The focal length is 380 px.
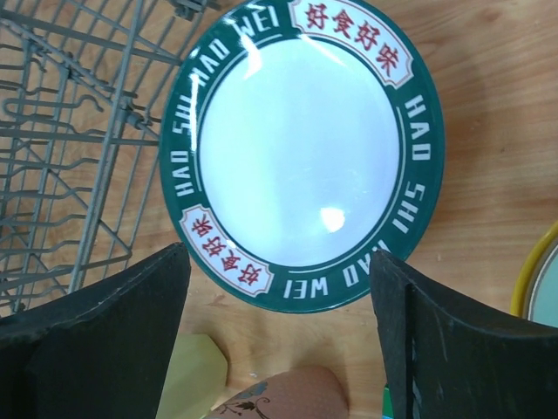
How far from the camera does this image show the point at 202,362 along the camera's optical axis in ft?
1.034

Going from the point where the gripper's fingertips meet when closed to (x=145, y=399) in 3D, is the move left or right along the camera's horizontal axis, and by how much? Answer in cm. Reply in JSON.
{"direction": "left", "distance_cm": 3.8}

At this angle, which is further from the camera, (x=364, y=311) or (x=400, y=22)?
(x=364, y=311)

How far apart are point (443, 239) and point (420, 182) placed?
5.8 centimetres

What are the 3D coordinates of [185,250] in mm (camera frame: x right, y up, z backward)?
(-37, -16, -149)

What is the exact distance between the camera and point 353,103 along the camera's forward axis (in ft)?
0.730

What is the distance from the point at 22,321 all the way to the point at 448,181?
22.2 centimetres

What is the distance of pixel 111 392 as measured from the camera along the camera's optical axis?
0.294ft

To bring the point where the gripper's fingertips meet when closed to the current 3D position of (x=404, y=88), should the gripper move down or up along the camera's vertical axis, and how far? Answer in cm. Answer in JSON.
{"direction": "up", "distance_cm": 8.2}

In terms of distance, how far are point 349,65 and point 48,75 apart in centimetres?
41.2

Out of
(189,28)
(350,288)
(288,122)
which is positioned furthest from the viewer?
(189,28)

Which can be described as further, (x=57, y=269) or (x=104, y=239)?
(x=57, y=269)

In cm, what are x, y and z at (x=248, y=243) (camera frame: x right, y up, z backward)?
(-2.1, -2.5, -27.0)

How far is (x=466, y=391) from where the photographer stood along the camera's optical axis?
0.063 m

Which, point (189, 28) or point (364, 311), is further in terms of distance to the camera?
point (189, 28)

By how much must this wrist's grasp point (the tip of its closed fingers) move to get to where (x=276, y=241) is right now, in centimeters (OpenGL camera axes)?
(-0.1, -0.5, -11.1)

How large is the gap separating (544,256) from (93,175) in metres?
0.430

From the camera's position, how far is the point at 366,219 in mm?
223

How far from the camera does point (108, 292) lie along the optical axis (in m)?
0.096

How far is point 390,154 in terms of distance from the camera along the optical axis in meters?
0.212

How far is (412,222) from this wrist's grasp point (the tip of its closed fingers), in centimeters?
8.8

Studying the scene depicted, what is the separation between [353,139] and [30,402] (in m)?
0.198

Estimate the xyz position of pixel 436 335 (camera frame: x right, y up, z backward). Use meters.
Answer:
(0.033, -0.026, -0.076)

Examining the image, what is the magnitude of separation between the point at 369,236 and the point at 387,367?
0.109 m

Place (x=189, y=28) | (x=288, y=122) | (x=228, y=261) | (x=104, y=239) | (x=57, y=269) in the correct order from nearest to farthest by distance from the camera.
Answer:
(x=288, y=122), (x=228, y=261), (x=189, y=28), (x=104, y=239), (x=57, y=269)

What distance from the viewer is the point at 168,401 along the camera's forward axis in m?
0.271

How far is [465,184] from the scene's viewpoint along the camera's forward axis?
224 mm
